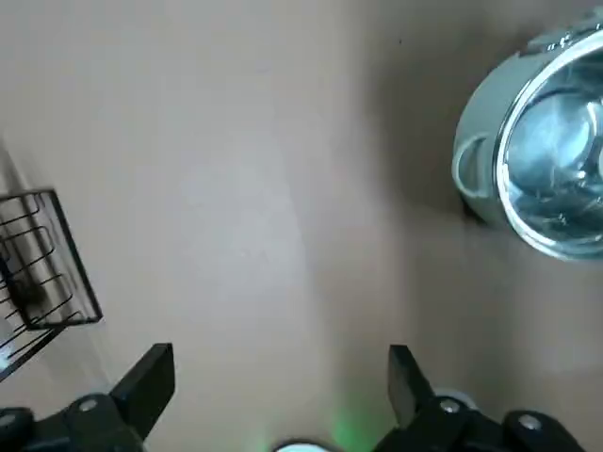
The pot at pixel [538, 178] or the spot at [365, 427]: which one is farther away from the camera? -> The spot at [365, 427], it's more distant.
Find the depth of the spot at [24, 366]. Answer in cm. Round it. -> Approximately 66 centimeters.
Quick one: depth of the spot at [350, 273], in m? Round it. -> 0.57 meters.
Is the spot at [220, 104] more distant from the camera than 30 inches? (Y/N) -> N
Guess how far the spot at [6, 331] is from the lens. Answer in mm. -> I'd say 528 millimeters.
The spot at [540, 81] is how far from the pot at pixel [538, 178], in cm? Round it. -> Around 17 centimeters.
